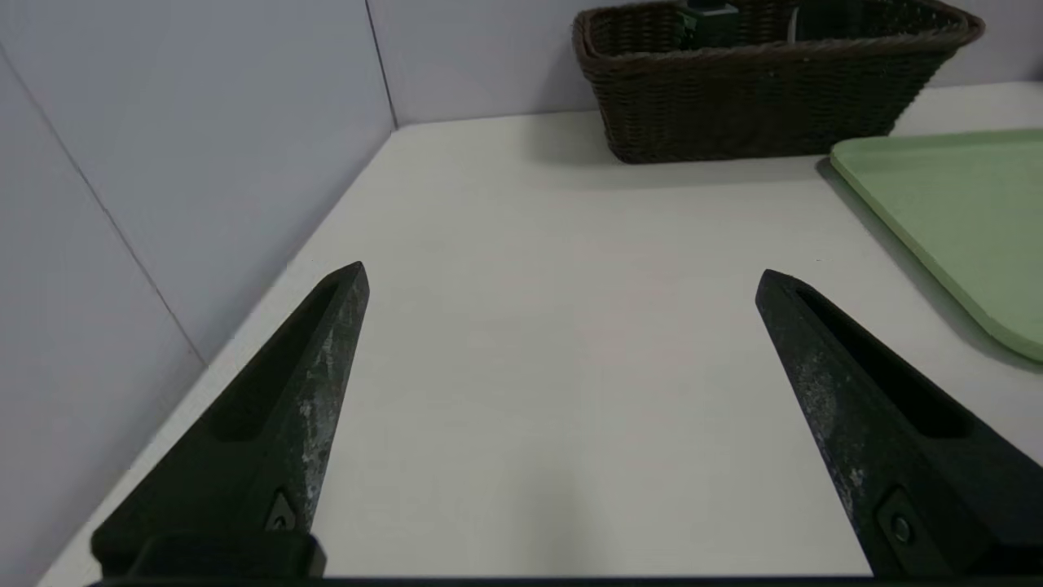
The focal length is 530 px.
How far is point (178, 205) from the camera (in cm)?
31.8
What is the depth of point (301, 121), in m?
0.453
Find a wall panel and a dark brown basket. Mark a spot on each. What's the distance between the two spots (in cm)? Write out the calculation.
Wall panel: at (162, 147), depth ≈ 30.7 cm
Dark brown basket: at (758, 105), depth ≈ 41.9 cm
Offset across the image ≈ 40.8 cm
Depth offset = 41.9 - 30.7 = 11.2 cm
Straight-line distance = √(offset across the image² + depth offset²) = √(40.8² + 11.2²) = 42.3 cm
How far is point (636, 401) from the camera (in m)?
0.256
